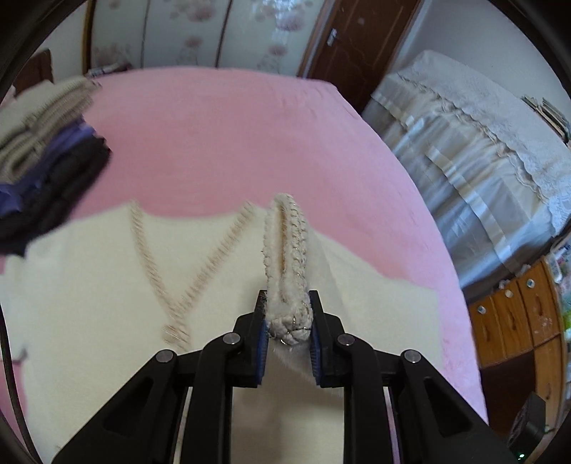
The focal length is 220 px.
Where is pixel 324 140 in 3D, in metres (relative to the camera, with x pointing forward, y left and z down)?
(0.551, -0.114, -0.281)

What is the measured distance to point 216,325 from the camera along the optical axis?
22.6 centimetres

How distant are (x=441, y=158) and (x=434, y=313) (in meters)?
0.886

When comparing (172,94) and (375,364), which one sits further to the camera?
(172,94)

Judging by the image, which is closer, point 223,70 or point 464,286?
point 464,286

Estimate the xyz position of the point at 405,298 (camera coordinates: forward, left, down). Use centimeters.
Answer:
(32.0, -20.6, 9.4)

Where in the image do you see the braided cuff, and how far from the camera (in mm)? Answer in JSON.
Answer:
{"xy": [286, 250], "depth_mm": 122}

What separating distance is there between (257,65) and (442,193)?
1684 millimetres

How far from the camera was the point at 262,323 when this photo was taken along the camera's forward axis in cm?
9.0

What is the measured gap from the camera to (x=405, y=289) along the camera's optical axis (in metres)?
0.330

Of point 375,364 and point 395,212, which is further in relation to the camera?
point 395,212

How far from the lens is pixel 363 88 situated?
6.823 ft

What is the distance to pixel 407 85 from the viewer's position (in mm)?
1035

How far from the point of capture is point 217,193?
1.165 ft

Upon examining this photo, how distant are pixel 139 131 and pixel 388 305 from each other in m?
0.672

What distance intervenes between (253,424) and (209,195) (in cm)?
33.9

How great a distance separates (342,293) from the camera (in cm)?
28.5

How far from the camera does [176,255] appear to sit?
0.270 m
